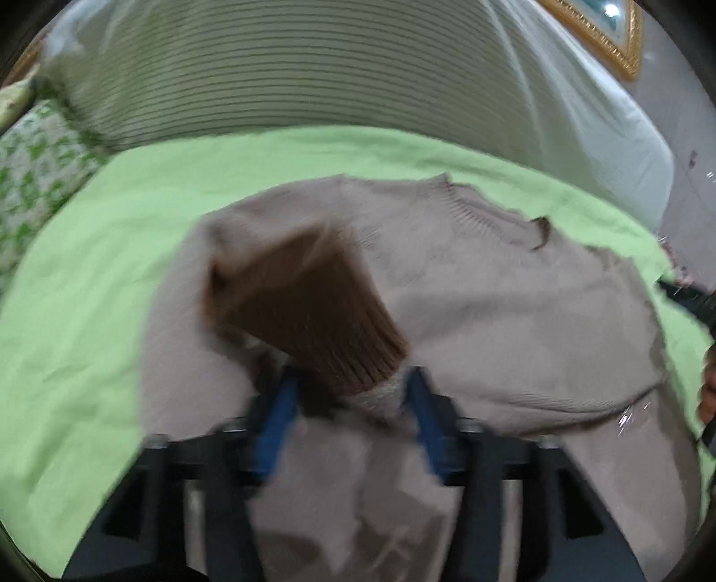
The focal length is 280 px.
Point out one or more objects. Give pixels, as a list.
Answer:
- brown cuff (309,308)
- green sheet (90,313)
- beige sweater (514,323)
- green-patterned pillow (31,178)

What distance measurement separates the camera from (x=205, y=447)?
0.064m

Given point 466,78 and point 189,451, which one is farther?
point 466,78

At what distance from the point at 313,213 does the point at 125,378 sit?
0.173 m

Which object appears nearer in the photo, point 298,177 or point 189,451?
point 189,451

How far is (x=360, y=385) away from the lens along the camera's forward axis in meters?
0.110

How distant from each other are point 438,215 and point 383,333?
164 millimetres

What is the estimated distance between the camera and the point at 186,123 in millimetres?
238

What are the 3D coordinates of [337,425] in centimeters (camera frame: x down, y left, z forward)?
(6.1, 0.9, 12.4)

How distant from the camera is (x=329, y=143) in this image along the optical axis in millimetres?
252

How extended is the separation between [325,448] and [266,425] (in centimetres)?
5.3

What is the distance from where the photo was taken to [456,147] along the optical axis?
28.5 cm

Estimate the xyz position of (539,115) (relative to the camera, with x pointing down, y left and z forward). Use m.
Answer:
(-0.250, -0.250, 0.248)

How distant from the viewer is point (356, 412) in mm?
125

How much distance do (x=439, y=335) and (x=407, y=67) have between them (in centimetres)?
26.9

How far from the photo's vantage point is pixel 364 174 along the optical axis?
241 mm

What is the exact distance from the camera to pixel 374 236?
0.197 meters
